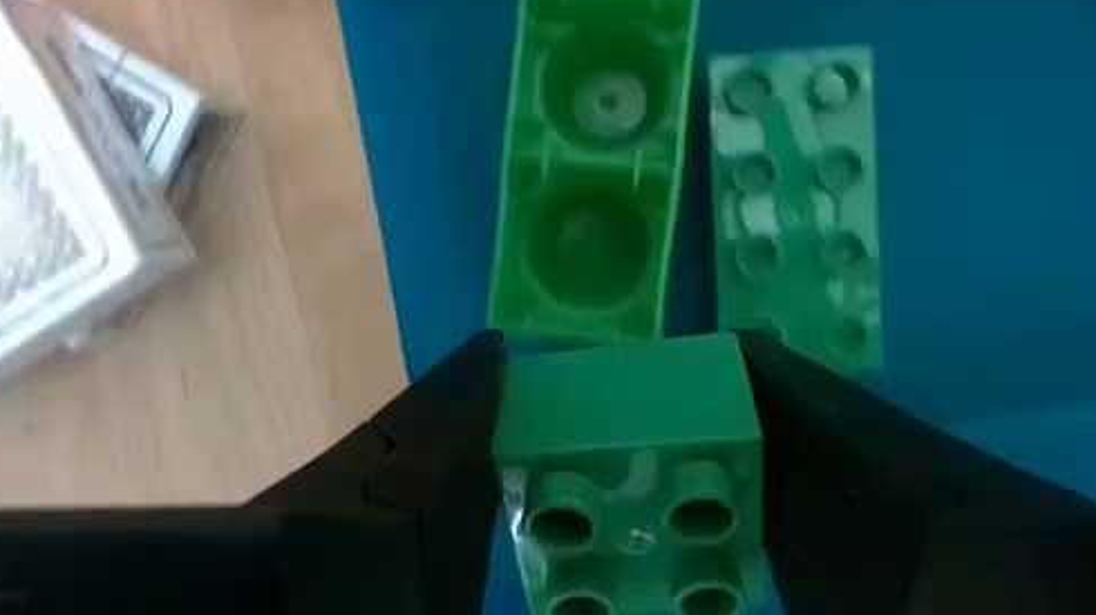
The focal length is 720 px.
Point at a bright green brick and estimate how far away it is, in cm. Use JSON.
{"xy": [795, 137], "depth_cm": 14.0}
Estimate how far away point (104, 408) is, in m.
0.182
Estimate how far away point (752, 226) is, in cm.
14.1
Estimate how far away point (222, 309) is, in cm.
17.7
